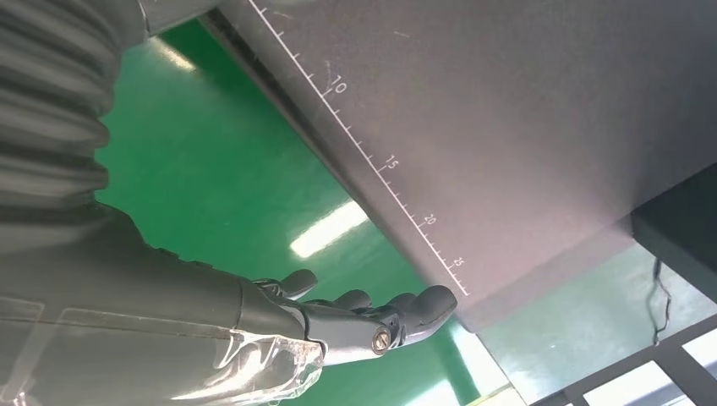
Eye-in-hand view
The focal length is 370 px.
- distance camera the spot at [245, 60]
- about 13.2 cm
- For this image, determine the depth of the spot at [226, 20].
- about 12.4 cm
